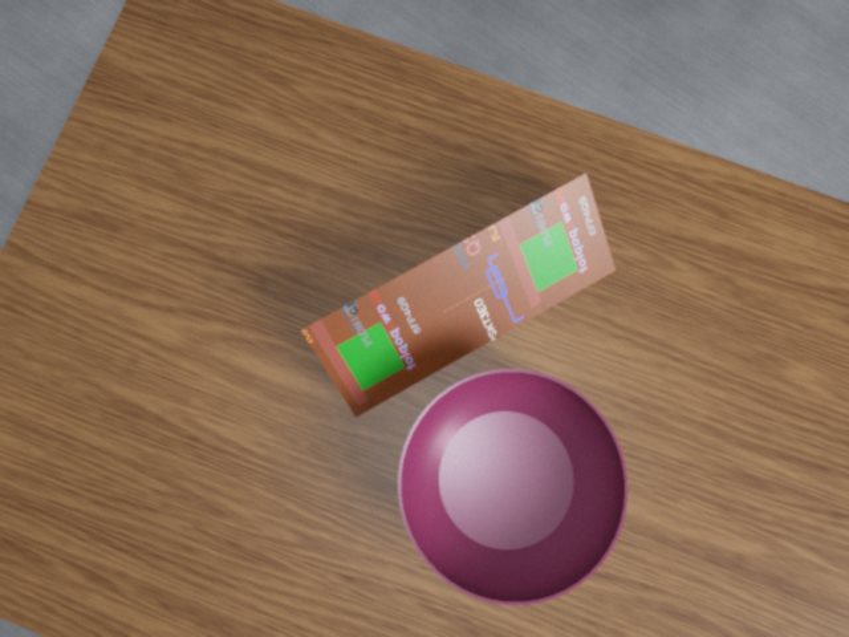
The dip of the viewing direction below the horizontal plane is 81 deg.
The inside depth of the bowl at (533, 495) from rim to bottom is 2.4cm.
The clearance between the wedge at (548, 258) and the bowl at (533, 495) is 2.3cm.
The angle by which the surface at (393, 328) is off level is 37 deg.
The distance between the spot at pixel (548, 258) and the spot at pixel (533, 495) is 11.9cm.
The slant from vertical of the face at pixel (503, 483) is 90 deg.
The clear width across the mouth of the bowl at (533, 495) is 10.2cm.
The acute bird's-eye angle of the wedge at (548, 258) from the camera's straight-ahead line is 60 deg.
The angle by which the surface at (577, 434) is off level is 39 deg.
